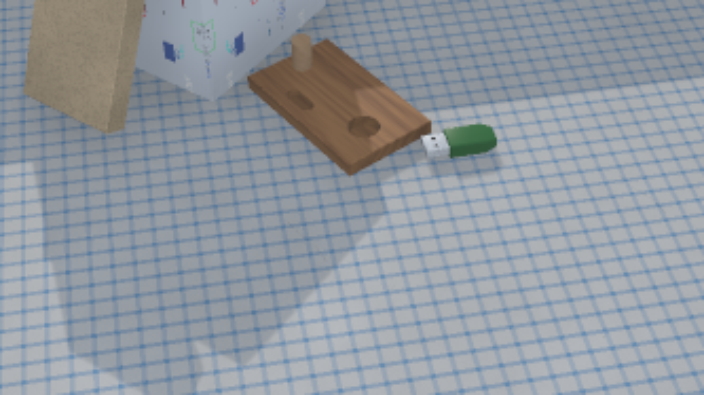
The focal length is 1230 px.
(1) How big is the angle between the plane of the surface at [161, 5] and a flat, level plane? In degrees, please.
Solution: about 90°
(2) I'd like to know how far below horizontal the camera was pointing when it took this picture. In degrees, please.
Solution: about 44°
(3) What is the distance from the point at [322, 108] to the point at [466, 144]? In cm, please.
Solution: about 8 centimeters
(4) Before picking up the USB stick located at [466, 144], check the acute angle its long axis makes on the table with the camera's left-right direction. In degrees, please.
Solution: about 12°
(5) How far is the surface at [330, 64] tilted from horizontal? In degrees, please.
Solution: about 0°
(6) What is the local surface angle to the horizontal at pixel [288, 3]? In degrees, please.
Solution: about 90°
